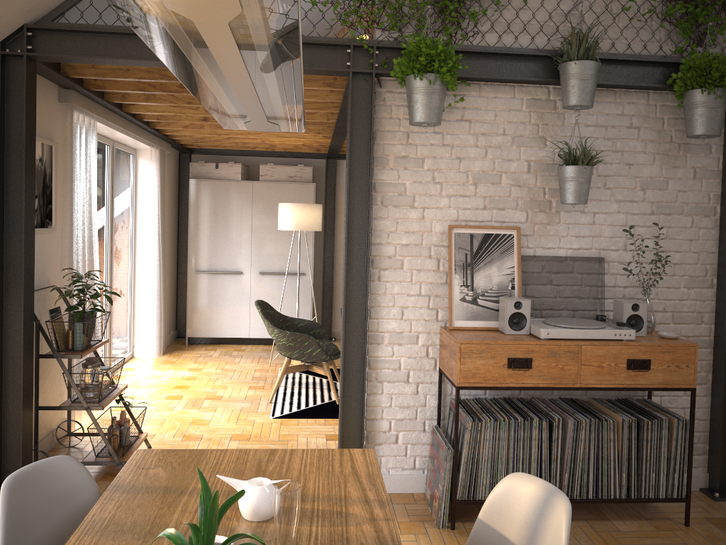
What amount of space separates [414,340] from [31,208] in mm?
2205

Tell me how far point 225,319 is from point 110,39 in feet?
15.5

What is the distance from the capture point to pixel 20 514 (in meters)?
1.69

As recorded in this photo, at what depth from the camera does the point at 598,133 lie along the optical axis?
11.9 feet

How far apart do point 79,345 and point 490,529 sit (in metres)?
2.80

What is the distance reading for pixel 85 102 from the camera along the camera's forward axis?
435 cm

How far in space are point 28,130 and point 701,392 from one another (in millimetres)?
4075

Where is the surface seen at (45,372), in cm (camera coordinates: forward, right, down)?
(402, -203, 81)

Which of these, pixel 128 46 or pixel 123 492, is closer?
pixel 123 492

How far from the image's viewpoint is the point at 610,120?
3.63 m

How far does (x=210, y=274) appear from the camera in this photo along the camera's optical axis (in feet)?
24.8

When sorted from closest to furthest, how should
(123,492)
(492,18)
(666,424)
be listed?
(123,492), (666,424), (492,18)

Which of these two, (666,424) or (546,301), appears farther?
(546,301)

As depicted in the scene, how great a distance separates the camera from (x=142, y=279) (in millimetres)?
6831

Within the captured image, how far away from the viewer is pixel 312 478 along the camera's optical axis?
190cm

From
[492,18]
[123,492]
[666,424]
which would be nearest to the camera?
[123,492]

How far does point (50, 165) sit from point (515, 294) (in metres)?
2.96

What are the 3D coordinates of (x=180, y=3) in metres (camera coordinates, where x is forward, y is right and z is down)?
(0.86, -0.25, -0.33)

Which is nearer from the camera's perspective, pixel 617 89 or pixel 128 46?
pixel 128 46

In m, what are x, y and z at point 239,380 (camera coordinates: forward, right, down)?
(5.99, -1.18, 1.28)

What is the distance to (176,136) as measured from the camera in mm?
6760

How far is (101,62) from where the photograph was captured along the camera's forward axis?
3366 millimetres

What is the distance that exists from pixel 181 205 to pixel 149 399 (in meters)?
3.28
